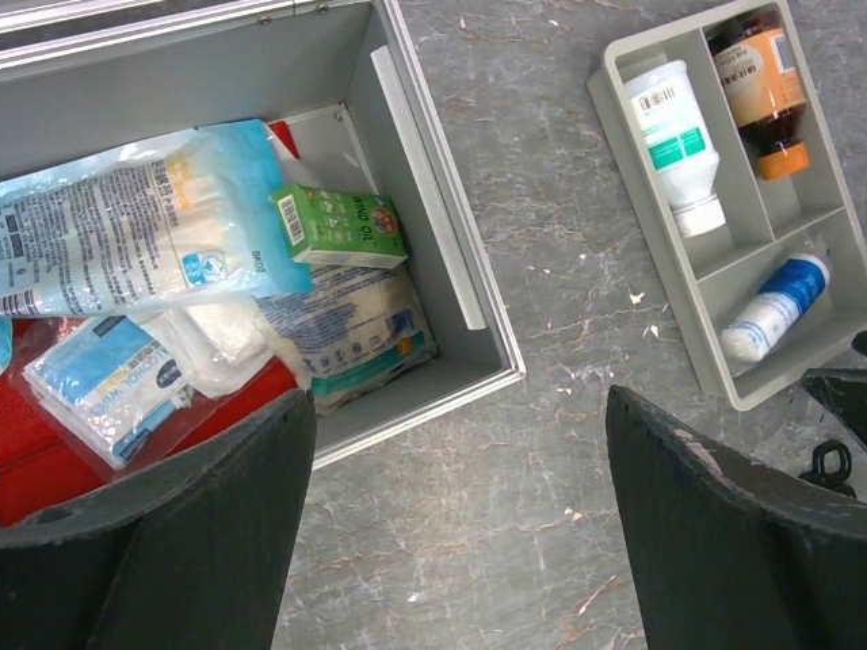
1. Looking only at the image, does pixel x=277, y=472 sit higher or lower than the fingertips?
lower
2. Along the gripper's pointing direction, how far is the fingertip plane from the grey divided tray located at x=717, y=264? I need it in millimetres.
197
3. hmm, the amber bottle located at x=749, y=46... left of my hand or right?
right
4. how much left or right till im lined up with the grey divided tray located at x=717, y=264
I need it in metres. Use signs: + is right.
0.170
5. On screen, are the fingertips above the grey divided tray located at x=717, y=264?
no
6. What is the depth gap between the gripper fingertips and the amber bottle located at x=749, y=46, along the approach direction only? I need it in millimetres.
277
